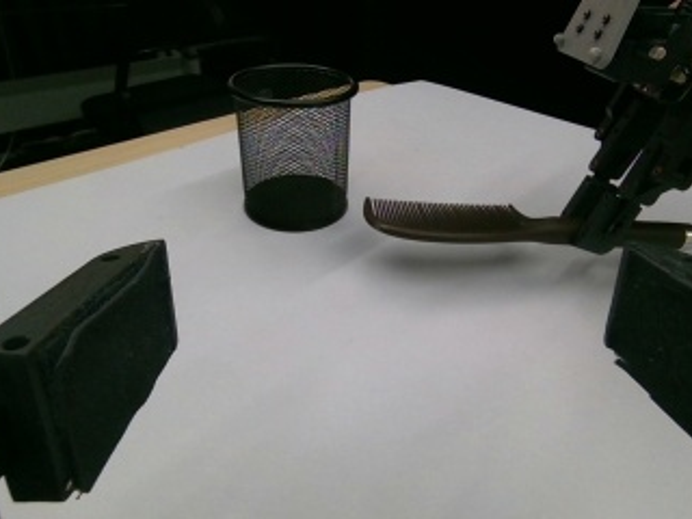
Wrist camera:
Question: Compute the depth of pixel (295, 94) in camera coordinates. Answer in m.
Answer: around 0.359 m

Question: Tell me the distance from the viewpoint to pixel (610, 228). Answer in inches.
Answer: around 11.0 in

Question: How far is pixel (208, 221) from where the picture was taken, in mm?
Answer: around 360 mm

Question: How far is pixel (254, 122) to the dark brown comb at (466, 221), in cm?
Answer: around 15.2 cm

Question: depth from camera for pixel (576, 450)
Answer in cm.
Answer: around 21.1 cm

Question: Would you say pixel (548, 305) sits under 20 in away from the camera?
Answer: yes

